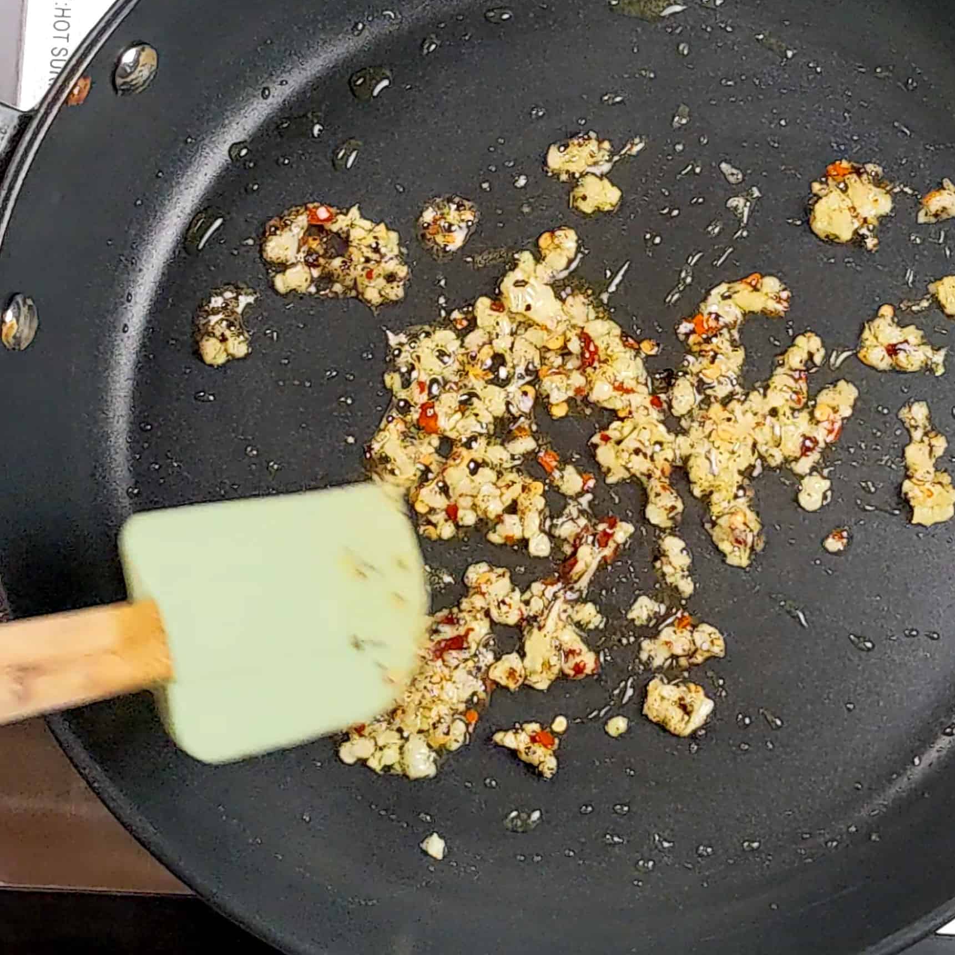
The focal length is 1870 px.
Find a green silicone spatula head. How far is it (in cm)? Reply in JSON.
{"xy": [278, 614], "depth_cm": 47.9}
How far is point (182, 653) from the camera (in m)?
0.46
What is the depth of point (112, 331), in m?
0.55
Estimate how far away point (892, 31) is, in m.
0.56
